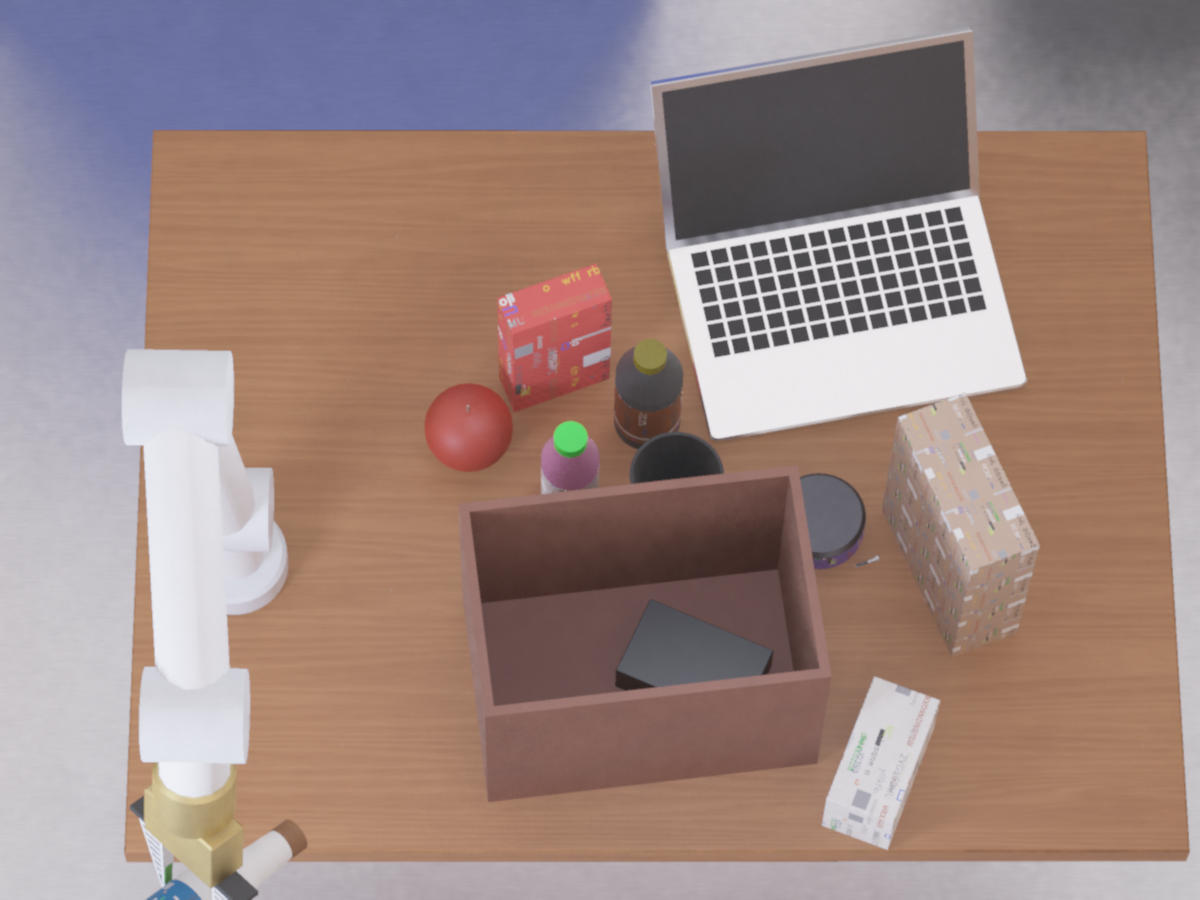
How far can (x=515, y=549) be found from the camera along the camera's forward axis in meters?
4.023

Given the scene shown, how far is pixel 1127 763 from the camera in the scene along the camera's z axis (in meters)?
4.077

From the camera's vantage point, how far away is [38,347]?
17.204ft

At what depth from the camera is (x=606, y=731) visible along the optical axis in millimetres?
3926

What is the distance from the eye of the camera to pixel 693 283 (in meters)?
4.254

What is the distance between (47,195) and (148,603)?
1296mm

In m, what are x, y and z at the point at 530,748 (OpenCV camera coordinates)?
(-0.061, 0.261, 3.940)

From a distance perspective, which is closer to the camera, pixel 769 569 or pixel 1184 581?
pixel 769 569

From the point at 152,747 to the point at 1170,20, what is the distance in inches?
90.79

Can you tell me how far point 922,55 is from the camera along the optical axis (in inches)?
164.85

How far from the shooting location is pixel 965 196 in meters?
4.293

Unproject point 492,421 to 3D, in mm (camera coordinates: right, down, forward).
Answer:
(-99, -26, 4131)

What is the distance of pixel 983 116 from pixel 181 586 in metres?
2.089

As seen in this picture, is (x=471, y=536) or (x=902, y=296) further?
(x=902, y=296)

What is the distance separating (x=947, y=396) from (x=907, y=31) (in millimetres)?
1300

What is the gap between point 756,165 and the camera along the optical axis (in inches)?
166.44

